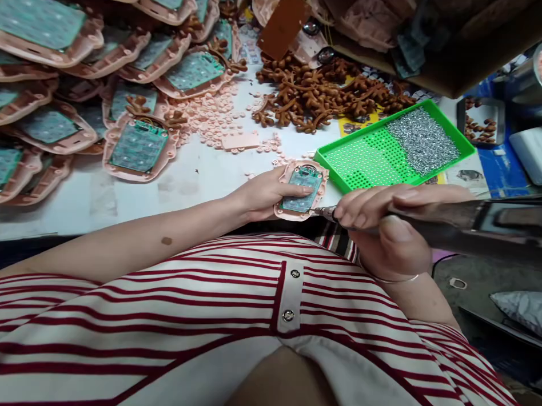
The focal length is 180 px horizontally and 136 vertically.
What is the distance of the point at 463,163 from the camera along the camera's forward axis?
301 mm

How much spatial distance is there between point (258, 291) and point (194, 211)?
0.133 meters

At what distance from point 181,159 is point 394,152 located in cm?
34.8

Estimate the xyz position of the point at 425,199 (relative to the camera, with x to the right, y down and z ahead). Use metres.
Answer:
(0.082, -0.002, 0.085)

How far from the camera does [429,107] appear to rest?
0.278 metres

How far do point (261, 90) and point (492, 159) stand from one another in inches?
18.60

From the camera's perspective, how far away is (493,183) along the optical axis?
0.965 ft

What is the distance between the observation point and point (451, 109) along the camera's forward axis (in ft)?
1.021

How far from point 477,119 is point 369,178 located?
0.968 feet

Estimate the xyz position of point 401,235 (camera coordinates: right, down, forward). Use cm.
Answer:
(7.0, 2.3, 8.9)

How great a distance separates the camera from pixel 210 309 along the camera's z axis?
0.157 meters

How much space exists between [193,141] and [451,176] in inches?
17.94

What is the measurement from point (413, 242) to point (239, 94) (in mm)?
376

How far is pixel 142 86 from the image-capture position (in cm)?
28.9

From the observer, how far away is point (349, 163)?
288 mm

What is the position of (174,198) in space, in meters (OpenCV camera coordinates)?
(-0.141, -0.009, 0.303)

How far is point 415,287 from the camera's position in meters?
0.183

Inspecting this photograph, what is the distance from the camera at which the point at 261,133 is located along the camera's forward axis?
30.8cm
